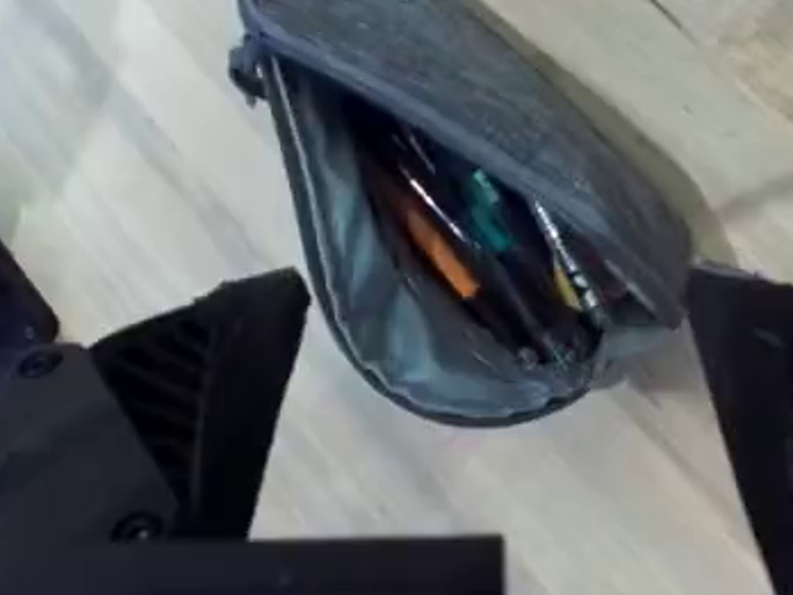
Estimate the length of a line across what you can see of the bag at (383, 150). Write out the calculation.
Actual size ≈ 20.3 cm
Edge pixels: (240, 0), (601, 378)
Apparent size = √((601 − 240)² + (378 − 0)²) = 523 px
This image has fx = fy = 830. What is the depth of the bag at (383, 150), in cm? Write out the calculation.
Depth = focal length × actual size ÷ apparent size = 830 × 20.3 ÷ 523 = 32.2 cm
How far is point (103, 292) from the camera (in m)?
0.503
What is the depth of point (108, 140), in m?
0.487
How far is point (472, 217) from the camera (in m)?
0.347
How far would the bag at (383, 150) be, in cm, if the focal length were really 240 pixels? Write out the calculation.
Depth = focal length × actual size ÷ apparent size = 240 × 20.3 ÷ 523 = 9.3 cm
